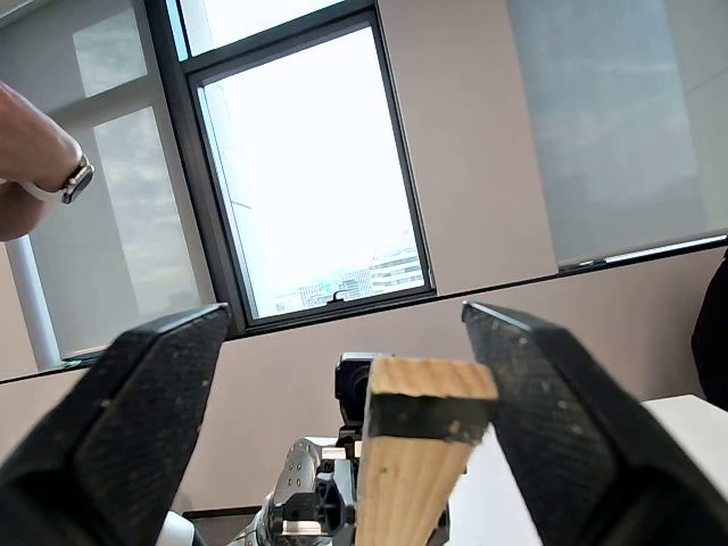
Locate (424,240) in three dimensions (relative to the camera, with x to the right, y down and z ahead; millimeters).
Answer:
(268, -204, 1349)

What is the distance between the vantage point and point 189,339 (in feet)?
0.26

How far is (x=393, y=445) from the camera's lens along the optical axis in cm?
8.0

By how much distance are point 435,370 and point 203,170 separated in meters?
1.71

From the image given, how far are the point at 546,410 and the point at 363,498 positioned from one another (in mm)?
58

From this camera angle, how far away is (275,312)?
158.4cm

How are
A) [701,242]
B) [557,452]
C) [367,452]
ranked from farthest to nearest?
[701,242]
[367,452]
[557,452]

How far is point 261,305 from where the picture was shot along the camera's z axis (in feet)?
5.26

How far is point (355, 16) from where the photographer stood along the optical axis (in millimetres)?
1358

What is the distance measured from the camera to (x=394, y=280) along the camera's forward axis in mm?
1464

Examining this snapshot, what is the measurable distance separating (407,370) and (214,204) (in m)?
1.66

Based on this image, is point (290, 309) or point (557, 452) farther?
point (290, 309)

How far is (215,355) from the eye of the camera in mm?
94

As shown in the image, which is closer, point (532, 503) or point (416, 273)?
point (532, 503)

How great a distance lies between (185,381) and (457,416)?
6.1 cm

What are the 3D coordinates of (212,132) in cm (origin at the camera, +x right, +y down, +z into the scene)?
(-63.3, -70.5, 152.4)

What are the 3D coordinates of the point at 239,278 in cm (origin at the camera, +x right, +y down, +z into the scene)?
(-53.4, -6.6, 157.8)

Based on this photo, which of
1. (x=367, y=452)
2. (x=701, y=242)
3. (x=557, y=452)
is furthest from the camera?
(x=701, y=242)

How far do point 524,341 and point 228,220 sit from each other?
1638mm

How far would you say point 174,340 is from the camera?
7.4 centimetres

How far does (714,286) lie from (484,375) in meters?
1.24

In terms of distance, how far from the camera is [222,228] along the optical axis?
5.131ft

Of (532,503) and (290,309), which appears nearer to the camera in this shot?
(532,503)
